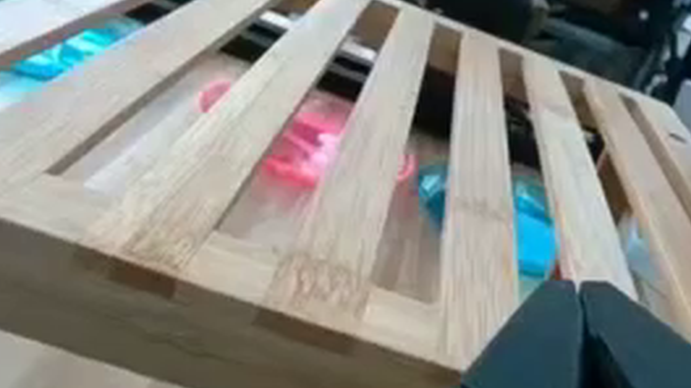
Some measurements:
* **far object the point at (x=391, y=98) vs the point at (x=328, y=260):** The point at (x=391, y=98).
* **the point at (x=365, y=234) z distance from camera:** 6.4 inches.
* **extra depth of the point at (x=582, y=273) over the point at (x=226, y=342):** 1.7 inches.
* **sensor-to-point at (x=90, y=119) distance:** 6.7 inches.
